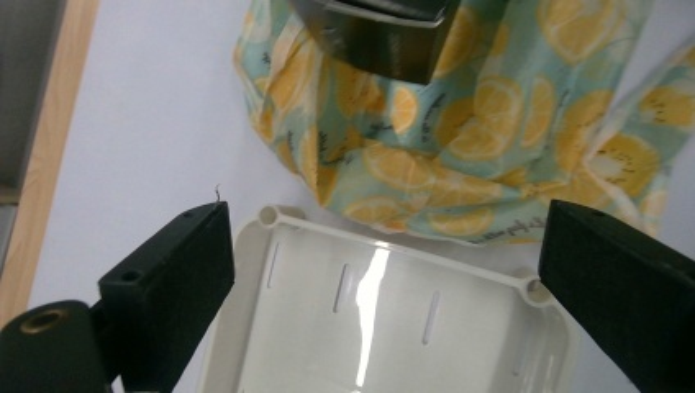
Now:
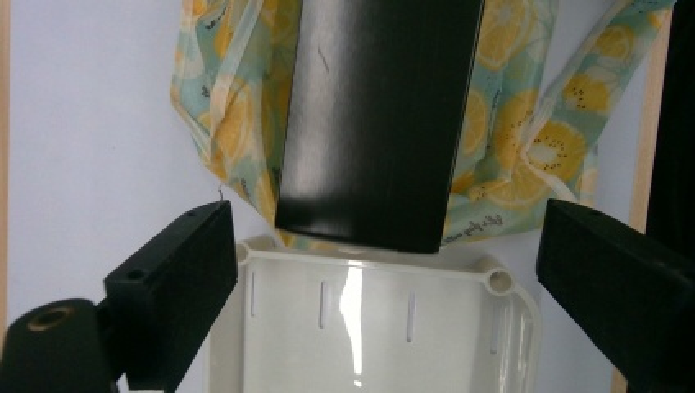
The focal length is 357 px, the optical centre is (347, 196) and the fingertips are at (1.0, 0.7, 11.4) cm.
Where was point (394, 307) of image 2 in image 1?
[415, 302]
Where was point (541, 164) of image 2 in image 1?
[603, 176]
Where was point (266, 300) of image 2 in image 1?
[285, 273]
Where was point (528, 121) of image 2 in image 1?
[597, 127]
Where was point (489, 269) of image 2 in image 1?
[528, 275]
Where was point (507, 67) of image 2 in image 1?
[583, 65]
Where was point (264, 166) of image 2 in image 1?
[313, 120]
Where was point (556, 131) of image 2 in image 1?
[625, 145]
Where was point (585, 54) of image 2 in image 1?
[672, 67]
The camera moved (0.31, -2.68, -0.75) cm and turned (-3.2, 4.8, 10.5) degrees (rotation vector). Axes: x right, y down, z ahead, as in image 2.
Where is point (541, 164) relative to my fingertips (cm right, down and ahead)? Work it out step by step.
In image 1: (603, 176)
Lens distortion: small
With the camera's turn undone = (603, 176) rotated by (3.2, -4.8, -10.5) degrees = (553, 116)
Disparity in y = 116 - 164 = -48 px
Pixels from centre = 116 - 196 = -80 px
Depth = (focal length * move down - pixels from centre * move ahead) / disparity = (357 * (-2.68) - (-80) * (-0.75)) / (-48) = (-956.76 - 60) / (-48) = -1016.76 / (-48) = 21.2 cm
Right of the camera = (x - centre x) * depth / focal length = (541 - 347) * 21.2 / 357 = 11.5 cm
Down from the camera = (y - centre y) * depth / focal length = (164 - 196) * 21.2 / 357 = -1.9 cm
From the fingertips = (right, down, depth) - fingertips = (11.5, -1.9, 21.2) - (1.0, 0.7, 11.4) = (10.5, -2.6, 9.8) cm
Between the fingers? no
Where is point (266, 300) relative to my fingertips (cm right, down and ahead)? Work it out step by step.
In image 1: (285, 273)
Lens distortion: small
With the camera's turn undone = (285, 273) rotated by (3.2, -4.8, -10.5) degrees = (268, 266)
Disparity in y = 266 - 300 = -34 px
Pixels from centre = 266 - 196 = 70 px
Depth = (focal length * move down - pixels from centre * move ahead) / disparity = (357 * (-2.68) - 70 * (-0.75)) / (-34) = (-956.76 - (-52.5)) / (-34) = -904.26 / (-34) = 26.6 cm
Right of the camera = (x - centre x) * depth / focal length = (266 - 347) * 26.6 / 357 = -6.0 cm
Down from the camera = (y - centre y) * depth / focal length = (300 - 196) * 26.6 / 357 = 7.7 cm
From the fingertips = (right, down, depth) - fingertips = (-6.0, 7.7, 26.6) - (1.0, 0.7, 11.4) = (-7.0, 7.0, 15.2) cm
Between the fingers? no
